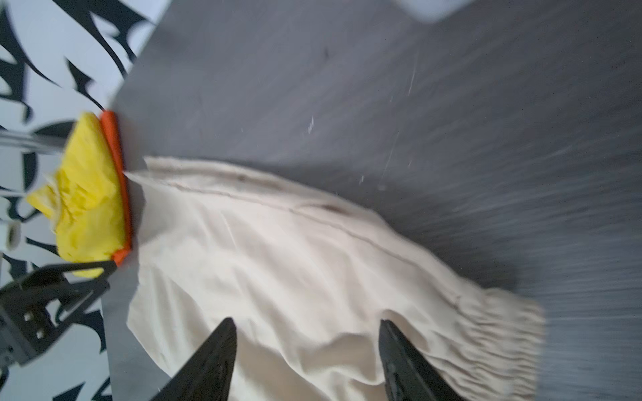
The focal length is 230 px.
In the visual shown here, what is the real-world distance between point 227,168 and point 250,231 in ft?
0.281

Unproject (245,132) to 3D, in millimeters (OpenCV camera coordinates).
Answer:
(-74, -79, 269)

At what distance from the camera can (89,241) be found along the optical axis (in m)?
0.459

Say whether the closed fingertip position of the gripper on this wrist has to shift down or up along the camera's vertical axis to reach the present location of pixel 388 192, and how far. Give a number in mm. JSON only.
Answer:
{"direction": "up", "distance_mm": 58}

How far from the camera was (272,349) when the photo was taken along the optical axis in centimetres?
23.1

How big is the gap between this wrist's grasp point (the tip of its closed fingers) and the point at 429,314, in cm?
9.8

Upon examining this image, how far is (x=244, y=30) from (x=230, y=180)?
0.168 m

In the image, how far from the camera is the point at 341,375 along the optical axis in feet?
0.600

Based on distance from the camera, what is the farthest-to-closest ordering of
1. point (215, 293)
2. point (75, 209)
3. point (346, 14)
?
1. point (75, 209)
2. point (215, 293)
3. point (346, 14)

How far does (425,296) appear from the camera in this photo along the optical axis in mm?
149

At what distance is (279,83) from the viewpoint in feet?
0.780

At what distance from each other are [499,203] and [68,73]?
777 mm

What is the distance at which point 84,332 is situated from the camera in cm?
62.8

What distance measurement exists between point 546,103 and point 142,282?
1.813 ft

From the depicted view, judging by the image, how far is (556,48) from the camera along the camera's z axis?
123 millimetres

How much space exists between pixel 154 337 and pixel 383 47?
48.2 centimetres

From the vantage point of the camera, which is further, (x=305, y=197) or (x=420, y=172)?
(x=305, y=197)

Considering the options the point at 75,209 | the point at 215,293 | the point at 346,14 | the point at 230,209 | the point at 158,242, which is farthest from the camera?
the point at 75,209

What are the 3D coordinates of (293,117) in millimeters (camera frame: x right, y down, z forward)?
(-15, -81, 228)

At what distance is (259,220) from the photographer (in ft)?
0.793

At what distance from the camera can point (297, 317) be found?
21.5cm

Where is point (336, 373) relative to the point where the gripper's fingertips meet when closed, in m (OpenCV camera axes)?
(0.025, 0.081, 0.090)

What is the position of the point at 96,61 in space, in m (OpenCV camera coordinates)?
(-0.452, -0.283, 0.481)

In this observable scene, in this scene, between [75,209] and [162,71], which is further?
[75,209]

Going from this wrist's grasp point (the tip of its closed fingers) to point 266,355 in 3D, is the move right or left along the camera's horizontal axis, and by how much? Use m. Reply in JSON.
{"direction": "left", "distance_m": 0.041}

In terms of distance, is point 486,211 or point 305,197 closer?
point 486,211

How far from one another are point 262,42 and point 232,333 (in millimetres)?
270
